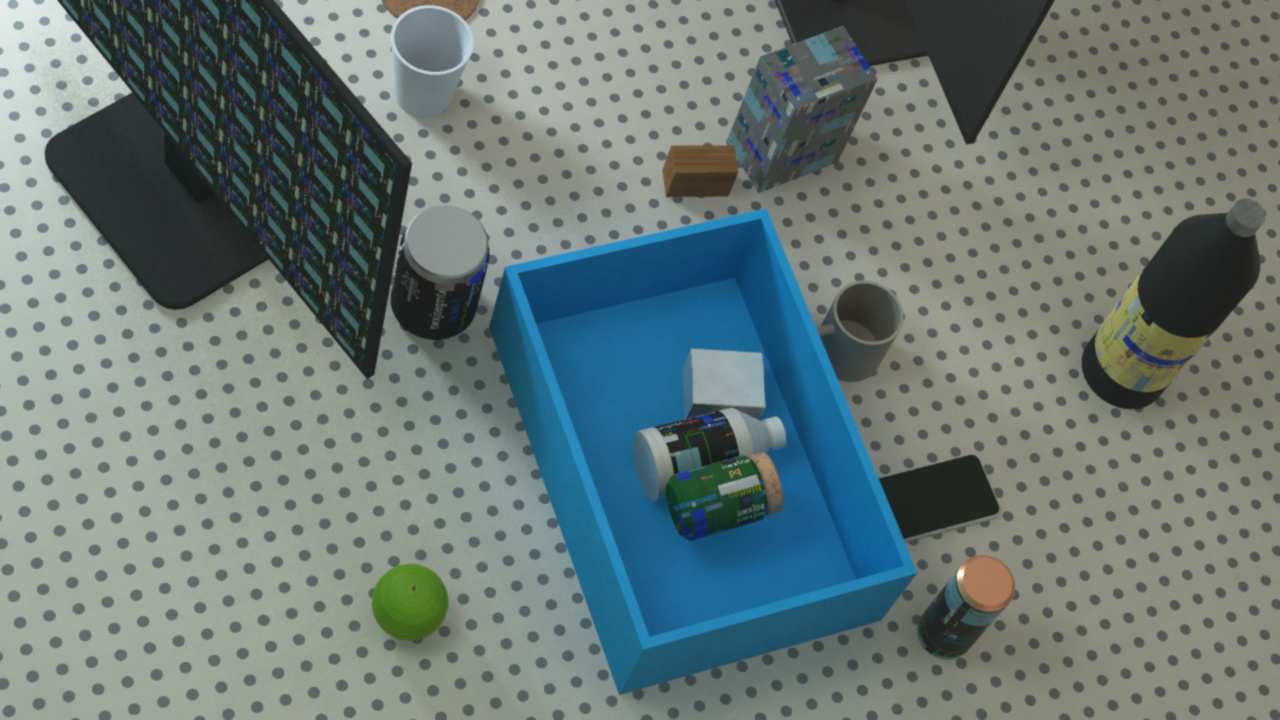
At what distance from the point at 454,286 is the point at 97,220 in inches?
13.92

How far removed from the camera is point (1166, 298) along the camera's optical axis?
217.8 cm

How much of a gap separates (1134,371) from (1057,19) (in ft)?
1.51

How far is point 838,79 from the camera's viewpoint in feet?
7.45

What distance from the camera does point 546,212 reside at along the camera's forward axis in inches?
91.72

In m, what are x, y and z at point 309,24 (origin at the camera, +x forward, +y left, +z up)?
(2.378, 0.330, 0.335)

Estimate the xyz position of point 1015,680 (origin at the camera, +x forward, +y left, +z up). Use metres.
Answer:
(2.195, -0.346, -0.295)

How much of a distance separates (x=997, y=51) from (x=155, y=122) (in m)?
0.80

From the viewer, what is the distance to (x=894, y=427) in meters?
2.29

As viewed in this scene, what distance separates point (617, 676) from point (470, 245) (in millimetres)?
409

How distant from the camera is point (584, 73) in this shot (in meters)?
2.41

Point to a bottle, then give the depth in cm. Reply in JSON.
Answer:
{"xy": [700, 445], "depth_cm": 216.8}

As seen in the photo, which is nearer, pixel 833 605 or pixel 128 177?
pixel 833 605

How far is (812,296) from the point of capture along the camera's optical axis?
92.15 inches

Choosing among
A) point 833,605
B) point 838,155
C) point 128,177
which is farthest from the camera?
point 838,155

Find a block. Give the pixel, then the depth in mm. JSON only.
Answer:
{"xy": [700, 171], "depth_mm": 2326}

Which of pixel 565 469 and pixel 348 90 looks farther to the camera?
pixel 565 469

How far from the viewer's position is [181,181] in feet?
7.41

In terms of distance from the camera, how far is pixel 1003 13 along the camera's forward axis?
7.175 ft
